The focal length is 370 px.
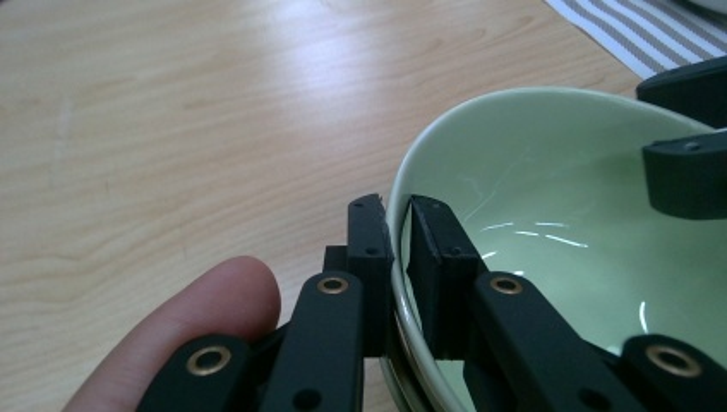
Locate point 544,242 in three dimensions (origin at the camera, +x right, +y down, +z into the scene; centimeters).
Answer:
(8.1, 1.6, 16.7)

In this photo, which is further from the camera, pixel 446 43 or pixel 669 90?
pixel 446 43

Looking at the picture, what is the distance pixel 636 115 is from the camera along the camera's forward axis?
122mm

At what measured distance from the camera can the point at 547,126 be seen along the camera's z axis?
0.137 m

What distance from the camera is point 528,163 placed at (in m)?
0.151

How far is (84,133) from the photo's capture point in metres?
0.266

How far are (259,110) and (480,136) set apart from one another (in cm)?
18.8

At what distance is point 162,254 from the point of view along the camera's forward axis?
0.210m

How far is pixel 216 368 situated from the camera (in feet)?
0.177

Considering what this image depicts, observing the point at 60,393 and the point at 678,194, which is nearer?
the point at 678,194

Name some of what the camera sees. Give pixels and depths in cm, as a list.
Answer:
- top bowl (549, 232): 16.6 cm

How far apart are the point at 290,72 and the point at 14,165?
7.90 inches

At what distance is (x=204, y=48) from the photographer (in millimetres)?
319

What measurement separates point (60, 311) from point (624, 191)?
0.273m

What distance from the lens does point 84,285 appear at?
0.659ft

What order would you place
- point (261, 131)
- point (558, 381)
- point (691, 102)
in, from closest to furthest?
point (558, 381), point (691, 102), point (261, 131)

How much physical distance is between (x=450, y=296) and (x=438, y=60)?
26.5 cm

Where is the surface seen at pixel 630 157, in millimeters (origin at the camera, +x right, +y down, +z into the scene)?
(98, -18, 135)
